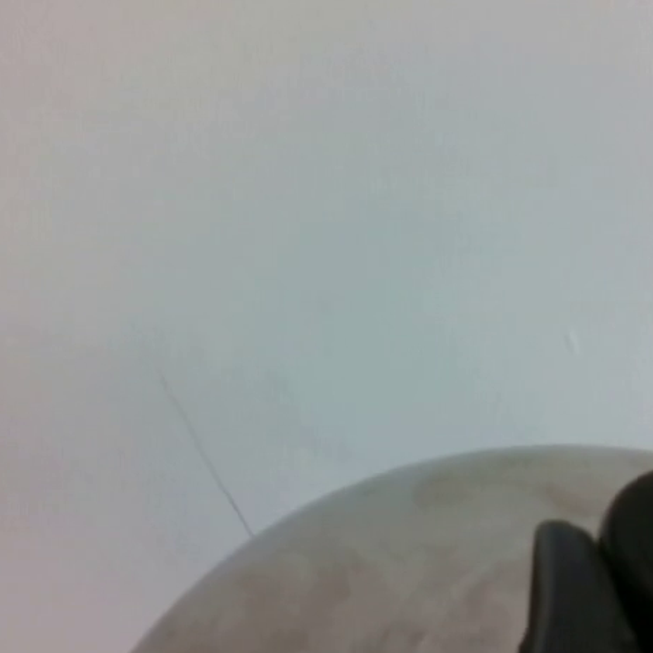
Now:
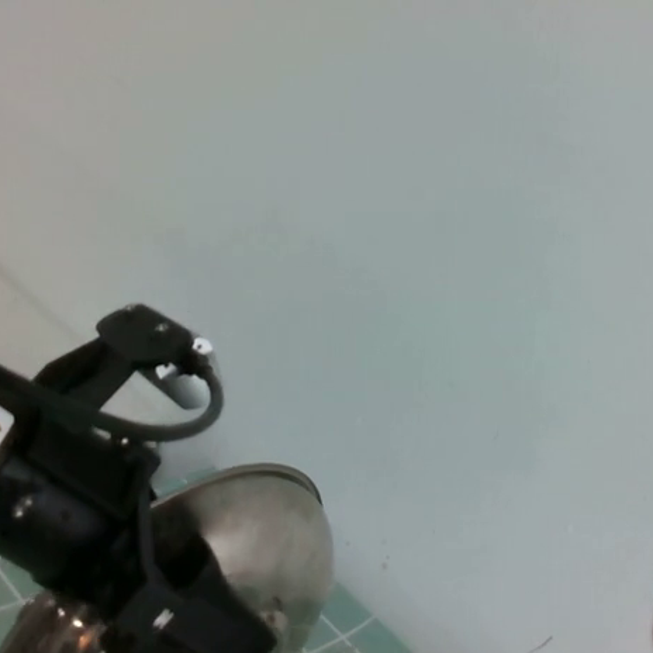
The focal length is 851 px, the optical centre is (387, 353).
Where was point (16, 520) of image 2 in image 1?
moved
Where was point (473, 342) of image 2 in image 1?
out of view
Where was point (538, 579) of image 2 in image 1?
[35, 631]
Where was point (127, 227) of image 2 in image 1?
out of view
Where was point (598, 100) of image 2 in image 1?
out of view
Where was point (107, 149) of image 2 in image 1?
out of view
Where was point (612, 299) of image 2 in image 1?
[40, 198]
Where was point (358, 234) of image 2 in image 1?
out of view
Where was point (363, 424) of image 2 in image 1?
out of view
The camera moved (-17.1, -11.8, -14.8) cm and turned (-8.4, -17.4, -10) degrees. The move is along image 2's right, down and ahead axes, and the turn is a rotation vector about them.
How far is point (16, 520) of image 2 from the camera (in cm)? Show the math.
Match in image 1: it moved, so can't triangulate
Depth by eye ≈ 31.4 cm
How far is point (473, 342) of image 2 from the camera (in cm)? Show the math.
Match in image 1: out of view, so can't triangulate
Depth by eye ≈ 65.6 cm
